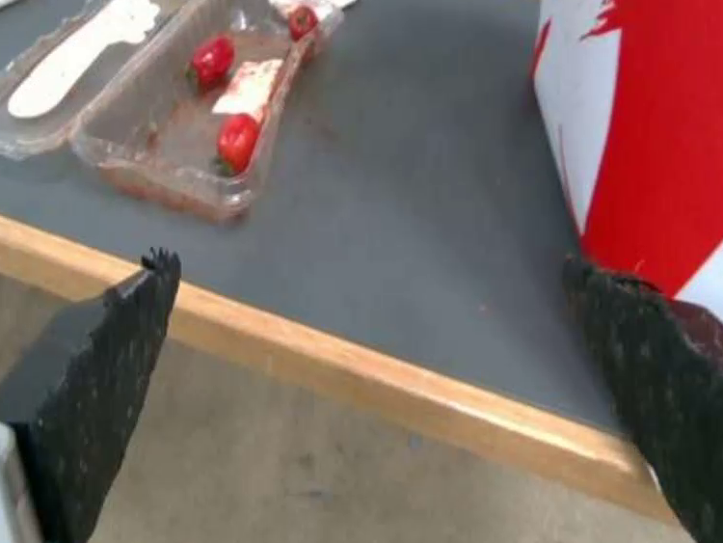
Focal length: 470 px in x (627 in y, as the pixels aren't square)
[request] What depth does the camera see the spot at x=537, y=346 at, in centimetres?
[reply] I'd estimate 23.8 centimetres.
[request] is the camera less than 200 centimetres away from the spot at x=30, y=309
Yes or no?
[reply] yes
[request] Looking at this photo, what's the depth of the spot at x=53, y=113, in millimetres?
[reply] It's about 288 millimetres away.
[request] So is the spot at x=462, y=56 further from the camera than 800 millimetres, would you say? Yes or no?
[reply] no
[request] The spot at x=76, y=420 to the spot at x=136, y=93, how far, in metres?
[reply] Close to 0.238 metres.
